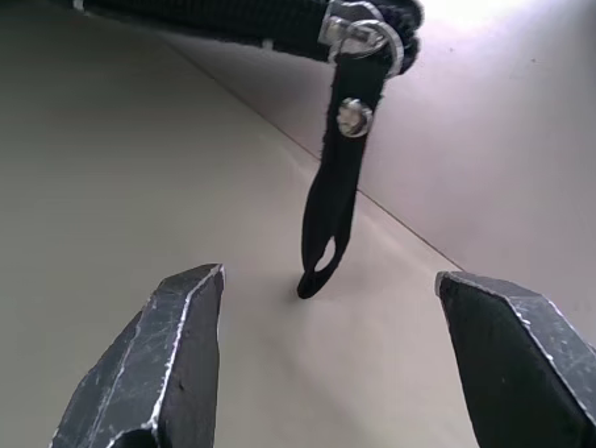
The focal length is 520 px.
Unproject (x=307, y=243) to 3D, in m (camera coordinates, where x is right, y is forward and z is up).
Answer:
(0.002, 0.113, -0.004)

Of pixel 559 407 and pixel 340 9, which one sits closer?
pixel 559 407

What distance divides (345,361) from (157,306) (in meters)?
0.057

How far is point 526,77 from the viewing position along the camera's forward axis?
0.663 feet

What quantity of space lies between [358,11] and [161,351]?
8.4 centimetres

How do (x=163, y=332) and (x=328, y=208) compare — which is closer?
(x=163, y=332)

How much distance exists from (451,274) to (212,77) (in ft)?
0.371

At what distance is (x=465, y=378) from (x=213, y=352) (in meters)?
0.042

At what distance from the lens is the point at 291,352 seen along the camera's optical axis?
0.118m

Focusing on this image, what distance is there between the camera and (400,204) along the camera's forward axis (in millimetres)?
150

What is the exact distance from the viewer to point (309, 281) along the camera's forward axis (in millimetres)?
123

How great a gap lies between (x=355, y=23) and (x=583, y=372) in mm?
81

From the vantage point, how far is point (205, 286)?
0.082 meters

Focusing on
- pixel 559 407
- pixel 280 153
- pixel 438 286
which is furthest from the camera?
pixel 280 153

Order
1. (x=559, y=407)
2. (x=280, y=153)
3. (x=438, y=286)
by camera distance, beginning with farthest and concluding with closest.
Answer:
(x=280, y=153) > (x=438, y=286) > (x=559, y=407)

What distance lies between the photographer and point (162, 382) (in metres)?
0.061

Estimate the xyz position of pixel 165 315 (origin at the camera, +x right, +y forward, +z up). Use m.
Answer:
(-0.019, 0.072, -0.013)

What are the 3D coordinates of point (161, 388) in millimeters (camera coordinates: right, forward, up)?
(-16, 61, -19)

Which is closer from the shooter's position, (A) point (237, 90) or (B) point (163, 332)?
(B) point (163, 332)

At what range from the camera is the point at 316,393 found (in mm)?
112

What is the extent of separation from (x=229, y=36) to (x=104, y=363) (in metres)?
0.088

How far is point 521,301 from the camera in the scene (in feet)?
0.247

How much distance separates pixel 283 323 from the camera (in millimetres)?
123
